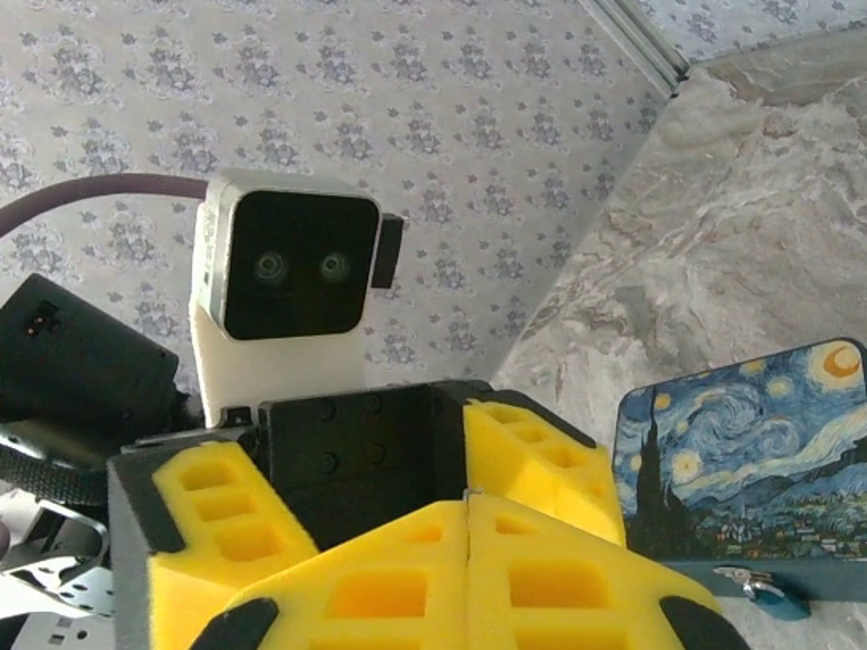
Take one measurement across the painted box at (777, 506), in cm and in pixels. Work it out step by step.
Physical size ≈ 13.3 cm
Edge pixels: (751, 361), (792, 586)
Size in the image = √((792 - 751)² + (586 - 361)²) = 229 px
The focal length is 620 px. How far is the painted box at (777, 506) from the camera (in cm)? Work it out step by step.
Distance = focal length · physical size / size in the image = 620 · 13.3 / 229 = 36.0 cm
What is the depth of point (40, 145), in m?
0.61
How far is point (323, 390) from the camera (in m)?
0.19
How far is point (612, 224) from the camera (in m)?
0.75
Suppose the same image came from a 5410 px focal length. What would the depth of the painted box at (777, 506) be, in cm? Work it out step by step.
Distance = focal length · physical size / size in the image = 5410 · 13.3 / 229 = 314.2 cm
